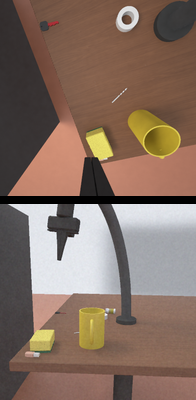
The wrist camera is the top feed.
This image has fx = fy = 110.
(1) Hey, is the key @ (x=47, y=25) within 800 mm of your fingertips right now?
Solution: Yes
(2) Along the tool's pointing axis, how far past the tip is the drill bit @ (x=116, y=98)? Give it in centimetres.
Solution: 24.9 cm
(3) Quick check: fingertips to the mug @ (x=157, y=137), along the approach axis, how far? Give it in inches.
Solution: 7.9 in
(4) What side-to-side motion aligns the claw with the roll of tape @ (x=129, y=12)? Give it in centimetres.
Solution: 12.1 cm right
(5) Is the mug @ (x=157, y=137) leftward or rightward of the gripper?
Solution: Right
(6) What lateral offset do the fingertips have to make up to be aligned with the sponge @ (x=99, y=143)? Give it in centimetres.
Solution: 5.0 cm right
